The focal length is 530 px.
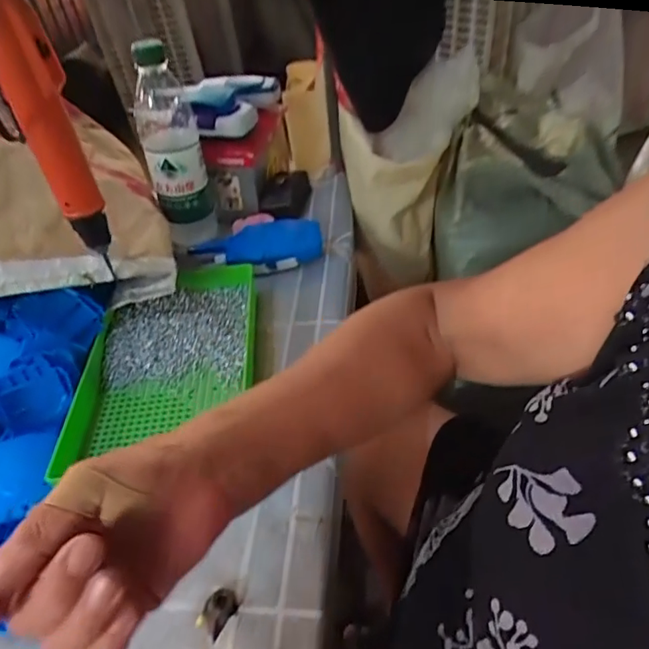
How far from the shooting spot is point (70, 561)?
0.211 m

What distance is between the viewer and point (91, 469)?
9.19 inches

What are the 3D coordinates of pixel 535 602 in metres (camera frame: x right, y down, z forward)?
(0.087, 0.114, 0.218)

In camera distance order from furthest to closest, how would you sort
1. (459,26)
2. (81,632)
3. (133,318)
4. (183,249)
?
(183,249) → (133,318) → (459,26) → (81,632)

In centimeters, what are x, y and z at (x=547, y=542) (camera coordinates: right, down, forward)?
(9.2, 9.1, 22.0)

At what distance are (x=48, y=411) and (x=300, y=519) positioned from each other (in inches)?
9.16

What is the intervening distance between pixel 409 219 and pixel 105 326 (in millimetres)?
358

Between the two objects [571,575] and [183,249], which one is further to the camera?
[183,249]

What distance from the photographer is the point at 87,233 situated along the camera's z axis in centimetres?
42.5

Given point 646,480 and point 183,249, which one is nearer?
point 646,480

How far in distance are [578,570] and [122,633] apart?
7.47 inches

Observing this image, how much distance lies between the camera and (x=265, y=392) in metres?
0.307

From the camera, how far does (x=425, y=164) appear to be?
23.03 inches

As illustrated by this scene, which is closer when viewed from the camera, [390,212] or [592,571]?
[592,571]

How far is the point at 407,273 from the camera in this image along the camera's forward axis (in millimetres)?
718

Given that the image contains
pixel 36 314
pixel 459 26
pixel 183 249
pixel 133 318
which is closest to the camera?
pixel 459 26

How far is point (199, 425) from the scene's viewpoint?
0.276 m

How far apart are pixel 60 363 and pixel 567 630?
1.309 ft

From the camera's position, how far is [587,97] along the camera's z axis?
109.5 centimetres

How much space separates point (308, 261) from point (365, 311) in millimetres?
227

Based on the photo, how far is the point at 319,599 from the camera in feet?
1.110

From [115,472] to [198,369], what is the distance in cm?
24.3

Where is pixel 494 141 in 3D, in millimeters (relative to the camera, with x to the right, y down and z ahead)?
(214, -230, 668)
